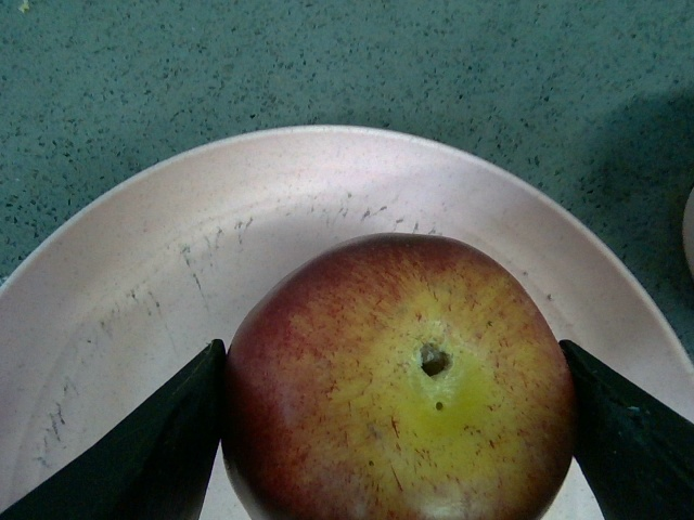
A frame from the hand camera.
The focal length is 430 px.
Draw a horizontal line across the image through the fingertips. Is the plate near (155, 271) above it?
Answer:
yes
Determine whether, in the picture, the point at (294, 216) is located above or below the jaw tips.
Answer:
above
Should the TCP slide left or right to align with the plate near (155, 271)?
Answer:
left
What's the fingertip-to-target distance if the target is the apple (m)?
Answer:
0.027m
